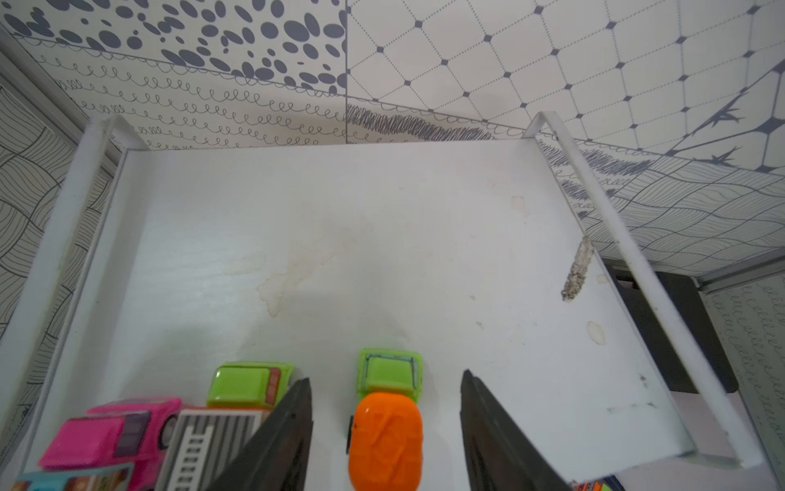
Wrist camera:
In the plane at right angles to the fingers, the tool must move to align with the pink truck located at (107, 438) by 91 mm to the left and 7 mm down.
The end effector points straight at the white ladder located at (194, 449) after shifting 58 mm to the left and 3 mm down.
Looking through the wrist camera, the vertical separation between the gripper's forward line and the orange-and-green truck located at (387, 426) is 8 mm down.
